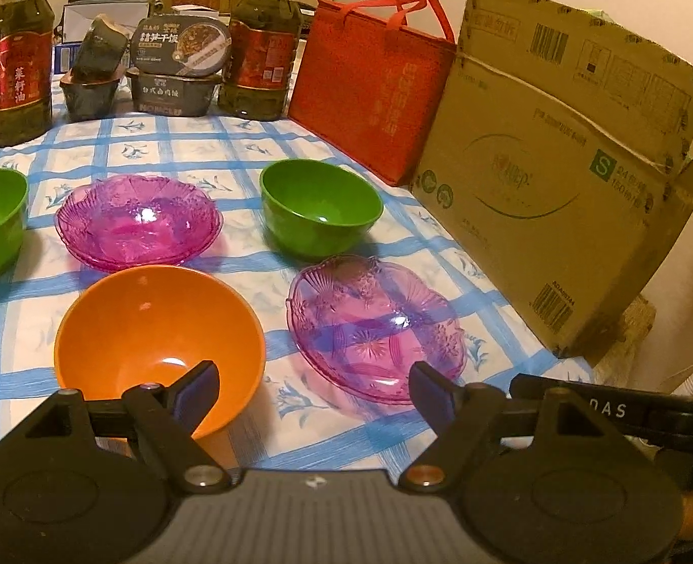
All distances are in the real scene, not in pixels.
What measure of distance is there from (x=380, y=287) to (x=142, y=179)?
32.4 cm

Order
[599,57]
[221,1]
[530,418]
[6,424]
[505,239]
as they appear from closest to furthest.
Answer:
[530,418] < [6,424] < [599,57] < [505,239] < [221,1]

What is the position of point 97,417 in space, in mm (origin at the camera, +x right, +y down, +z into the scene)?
(-63, 36, 78)

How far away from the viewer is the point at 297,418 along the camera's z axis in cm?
30.0

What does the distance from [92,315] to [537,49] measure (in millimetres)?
571

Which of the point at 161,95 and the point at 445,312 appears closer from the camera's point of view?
the point at 445,312

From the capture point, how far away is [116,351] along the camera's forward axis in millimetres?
262

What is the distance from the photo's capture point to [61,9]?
40.48 inches

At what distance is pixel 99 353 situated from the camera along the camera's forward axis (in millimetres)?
243

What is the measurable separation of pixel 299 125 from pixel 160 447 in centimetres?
80.7

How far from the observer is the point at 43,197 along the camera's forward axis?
15.19 inches

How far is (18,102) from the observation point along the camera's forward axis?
0.414 metres

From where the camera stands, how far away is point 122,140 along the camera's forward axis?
21.30 inches

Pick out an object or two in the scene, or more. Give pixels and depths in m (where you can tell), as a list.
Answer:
- big cardboard box (553, 172): 0.416 m
- green bowl (320, 213)
- orange bowl (158, 340): 0.289 m
- single pink glass plate (376, 324)
- red bag (366, 76): 0.617 m

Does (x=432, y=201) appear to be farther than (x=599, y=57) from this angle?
Yes

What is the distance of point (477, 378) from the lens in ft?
1.285

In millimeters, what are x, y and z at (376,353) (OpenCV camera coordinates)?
(31, 72, 380)

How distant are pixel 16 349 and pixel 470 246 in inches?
23.78
